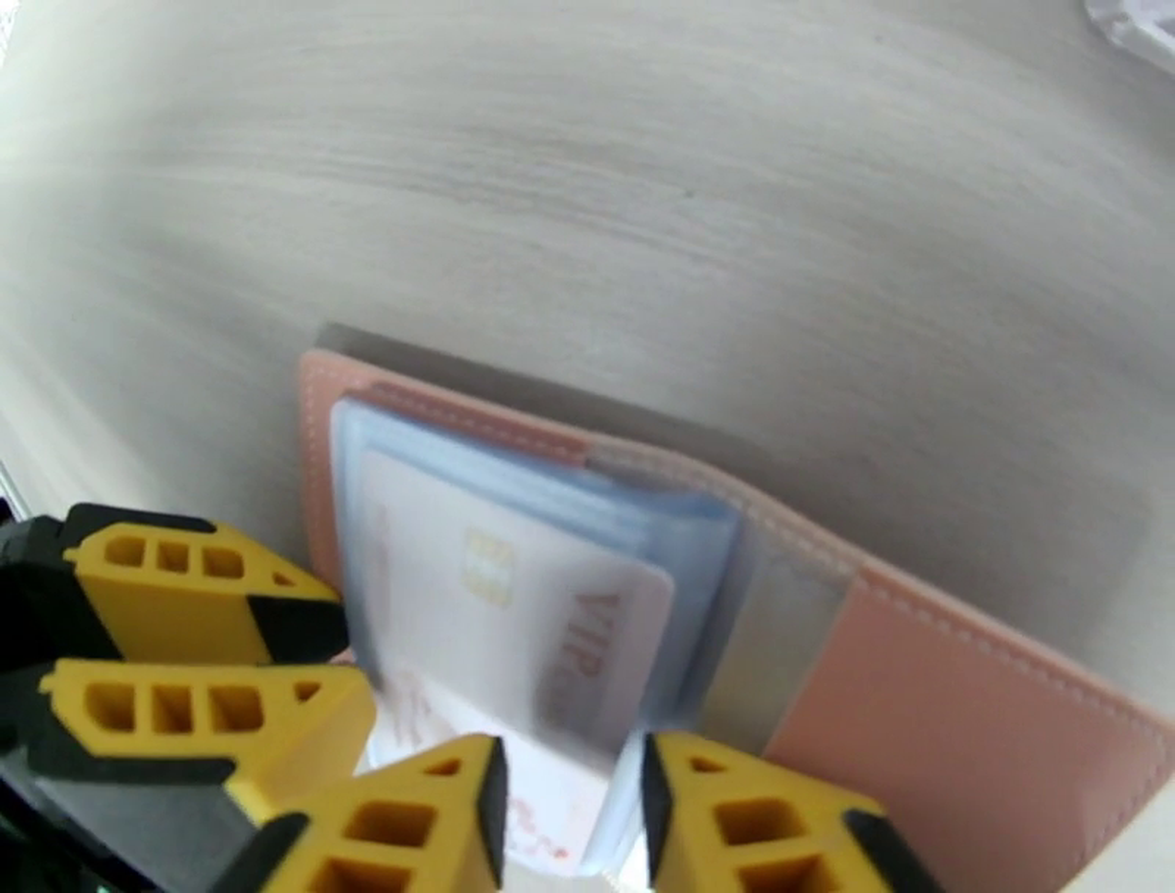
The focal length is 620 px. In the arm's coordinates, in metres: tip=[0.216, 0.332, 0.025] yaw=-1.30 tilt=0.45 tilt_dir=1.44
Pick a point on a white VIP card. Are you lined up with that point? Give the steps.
White VIP card: pixel (528, 619)
Going straight down, the gripper lands at: (606, 753)
Gap right in the image ≈ -0.013 m
Gap up in the image ≈ 0.023 m
Image right, in the arm's axes = (cos(yaw), sin(yaw)) = (cos(-1.30), sin(-1.30)) = (0.267, -0.964)
Image up, in the arm's axes = (-sin(yaw), cos(yaw)) = (0.964, 0.267)
Move = gap right · image right + gap up · image up = -0.013 · (0.267, -0.964) + 0.023 · (0.964, 0.267) = (0.019, 0.019) m
New position = tip + move = (0.216, 0.332) + (0.019, 0.019) = (0.235, 0.351) m
Distance to move = √(0.019² + 0.019²) = 0.027 m
Lined up (within 0.02 m)? 0.027 ≥ 0.02, so no
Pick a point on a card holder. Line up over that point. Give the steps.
Card holder: pixel (862, 677)
Going straight down, the gripper lands at: (606, 753)
Gap right in the image ≈ 0.036 m
Gap up in the image ≈ 0.022 m
Image right, in the arm's axes = (cos(yaw), sin(yaw)) = (cos(-1.30), sin(-1.30)) = (0.267, -0.964)
Image up, in the arm's axes = (-sin(yaw), cos(yaw)) = (0.964, 0.267)
Move = gap right · image right + gap up · image up = 0.036 · (0.267, -0.964) + 0.022 · (0.964, 0.267) = (0.031, -0.029) m
New position = tip + move = (0.216, 0.332) + (0.031, -0.029) = (0.247, 0.303) m
Distance to move = √(0.031² + (-0.029)²) = 0.042 m
Lined up before moving (within 0.02 m)? 0.042 ≥ 0.02, so no
